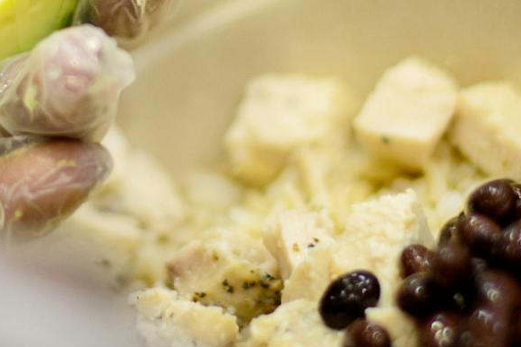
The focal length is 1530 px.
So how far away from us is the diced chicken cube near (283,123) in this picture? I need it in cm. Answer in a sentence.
The distance from the camera to the diced chicken cube near (283,123) is 28.8 cm.
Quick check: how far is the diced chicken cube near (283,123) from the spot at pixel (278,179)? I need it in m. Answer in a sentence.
In the real scene, the diced chicken cube near (283,123) and the spot at pixel (278,179) are separated by 0.013 m, point to point.
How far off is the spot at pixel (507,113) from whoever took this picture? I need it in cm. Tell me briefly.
The spot at pixel (507,113) sits 26.7 cm from the camera.
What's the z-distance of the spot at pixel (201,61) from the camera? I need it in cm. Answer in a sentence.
In this image, the depth of the spot at pixel (201,61) is roughly 30.2 cm.
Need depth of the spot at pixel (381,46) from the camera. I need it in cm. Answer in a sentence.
Measured from the camera, the spot at pixel (381,46) is 29.4 cm away.
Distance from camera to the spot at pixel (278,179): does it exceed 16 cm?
yes
